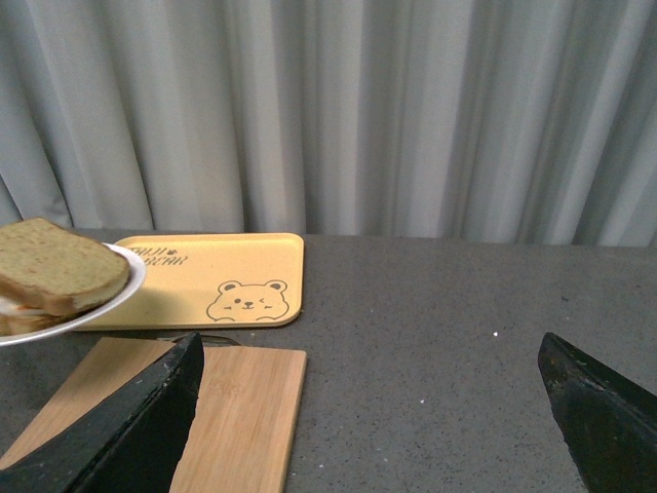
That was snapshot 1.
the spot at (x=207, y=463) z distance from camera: 34 centimetres.
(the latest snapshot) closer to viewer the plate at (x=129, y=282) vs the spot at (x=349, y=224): The plate at (x=129, y=282).
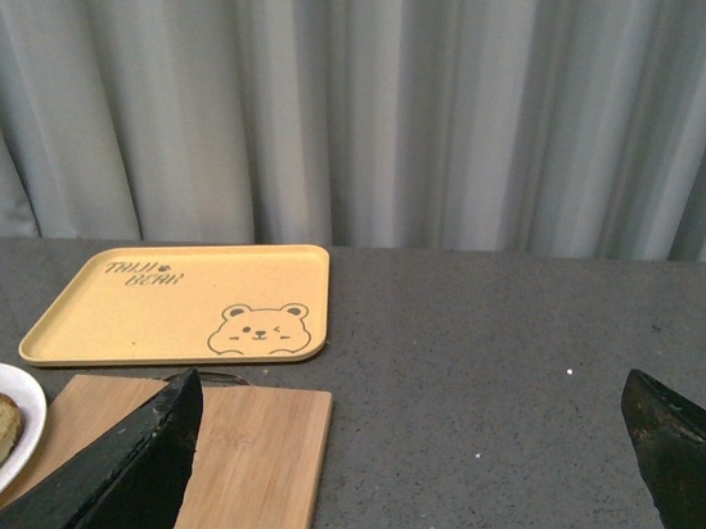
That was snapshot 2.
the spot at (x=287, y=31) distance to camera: 58 centimetres.
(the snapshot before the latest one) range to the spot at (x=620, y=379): 8 centimetres.
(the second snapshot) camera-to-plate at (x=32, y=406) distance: 43 centimetres.
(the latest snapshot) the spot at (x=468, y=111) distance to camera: 65 centimetres.
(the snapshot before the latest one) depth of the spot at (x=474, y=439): 37 centimetres.
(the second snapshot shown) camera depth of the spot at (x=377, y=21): 60 centimetres.
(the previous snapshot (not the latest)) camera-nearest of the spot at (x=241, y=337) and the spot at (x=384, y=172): The spot at (x=241, y=337).
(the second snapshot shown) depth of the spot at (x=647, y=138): 64 centimetres.
